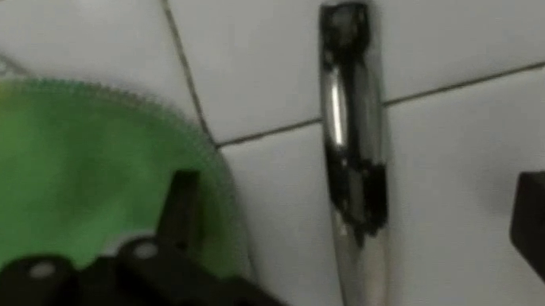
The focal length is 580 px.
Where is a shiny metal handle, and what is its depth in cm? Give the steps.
Location: (348, 44)
Opposite edges: (326, 160), (384, 156)
Size in pixels = sqrt((384 - 326)^2 + (160 - 156)^2) = 58 px
Actual size ≈ 1.6 cm
Distance = focal length * actual size / size in pixels = 580 * 1.6 / 58 = 16.0 cm
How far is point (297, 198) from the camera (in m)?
0.167
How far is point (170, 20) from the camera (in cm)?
15.3
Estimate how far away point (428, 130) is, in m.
0.160
